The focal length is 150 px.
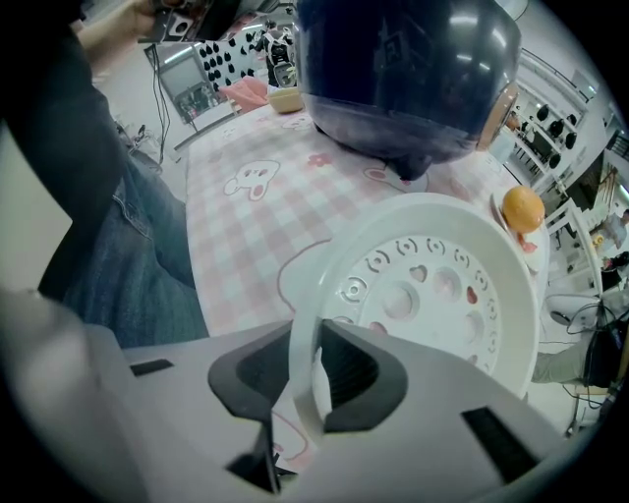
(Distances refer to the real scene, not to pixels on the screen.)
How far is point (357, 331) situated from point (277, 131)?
35.7 cm

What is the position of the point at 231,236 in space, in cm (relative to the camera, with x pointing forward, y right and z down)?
(16.0, -9.5, -1.5)

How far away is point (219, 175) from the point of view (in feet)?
0.708

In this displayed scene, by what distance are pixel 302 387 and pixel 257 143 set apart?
35.5cm

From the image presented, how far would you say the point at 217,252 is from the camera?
15.3 centimetres

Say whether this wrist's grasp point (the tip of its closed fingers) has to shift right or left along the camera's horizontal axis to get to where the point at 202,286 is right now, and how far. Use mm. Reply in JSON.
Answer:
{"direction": "left", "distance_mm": 113}

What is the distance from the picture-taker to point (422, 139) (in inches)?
4.40

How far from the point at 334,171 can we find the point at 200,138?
48.1 cm

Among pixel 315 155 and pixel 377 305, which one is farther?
pixel 315 155

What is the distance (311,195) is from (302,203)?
0.016 m

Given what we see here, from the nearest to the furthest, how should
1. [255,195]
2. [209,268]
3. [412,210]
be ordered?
[412,210], [209,268], [255,195]

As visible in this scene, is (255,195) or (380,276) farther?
(255,195)

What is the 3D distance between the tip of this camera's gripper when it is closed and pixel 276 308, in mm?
30

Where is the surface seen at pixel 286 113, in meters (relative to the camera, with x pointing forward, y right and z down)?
(0.299, -0.068, -0.348)

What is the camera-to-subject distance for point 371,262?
5.09 inches

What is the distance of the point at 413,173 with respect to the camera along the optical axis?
0.508ft

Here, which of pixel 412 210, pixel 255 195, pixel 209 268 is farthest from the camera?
pixel 255 195

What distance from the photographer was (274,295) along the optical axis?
0.421ft

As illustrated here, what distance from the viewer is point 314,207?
0.162 meters

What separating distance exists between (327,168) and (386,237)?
0.124 meters

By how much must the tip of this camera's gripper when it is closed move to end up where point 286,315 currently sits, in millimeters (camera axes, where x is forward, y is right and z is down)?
(14, -16, 4)

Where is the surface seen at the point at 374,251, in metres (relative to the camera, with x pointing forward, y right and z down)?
(0.132, 0.057, 0.002)

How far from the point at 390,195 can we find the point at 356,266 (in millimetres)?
99

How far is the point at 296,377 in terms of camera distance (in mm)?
82

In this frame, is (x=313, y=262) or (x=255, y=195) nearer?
(x=313, y=262)

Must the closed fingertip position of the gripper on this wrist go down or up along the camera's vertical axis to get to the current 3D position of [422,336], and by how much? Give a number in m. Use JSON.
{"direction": "down", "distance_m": 0.028}

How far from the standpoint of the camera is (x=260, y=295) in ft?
0.425
